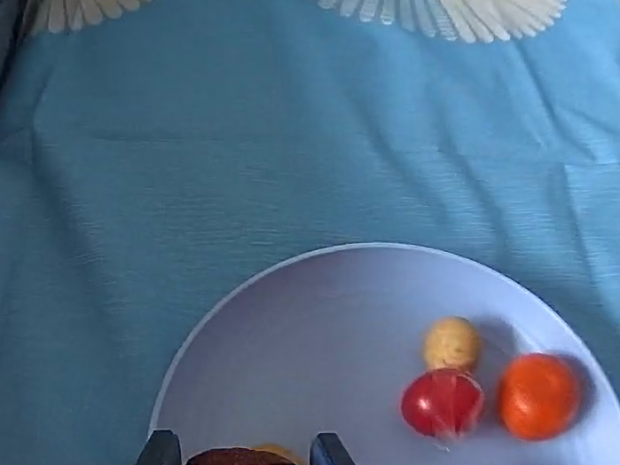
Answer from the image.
(1) Looking at this image, is the red wrapped fruit at (443, 404) narrow enough for a gripper whose fingers open to 0.07m?
Solution: yes
(2) Toward the red wrapped fruit at (443, 404): must the pale lilac plate at (268, 335) shift left or right in the frame?
Solution: right
(3) In terms of the image's left and right, which way does the tan round fruit at (454, 344) go to reach the pale lilac plate at (268, 335)?
Solution: left
